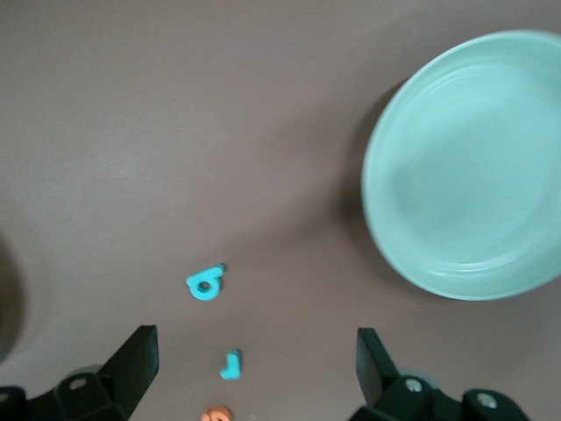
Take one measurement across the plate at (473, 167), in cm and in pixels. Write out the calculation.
True span ≈ 19.2 cm
Edges: (461, 44), (461, 299)
Span in pixels = 299 - 44 = 255 px
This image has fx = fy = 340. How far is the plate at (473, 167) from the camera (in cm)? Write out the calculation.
Depth = focal length * true span / span in pixels = 340 * 19.2 / 255 = 25.6 cm
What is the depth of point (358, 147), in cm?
26.7
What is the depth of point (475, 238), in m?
0.282
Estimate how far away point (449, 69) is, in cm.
24.4
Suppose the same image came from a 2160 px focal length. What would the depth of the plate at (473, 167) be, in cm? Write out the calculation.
Depth = focal length * true span / span in pixels = 2160 * 19.2 / 255 = 162.6 cm
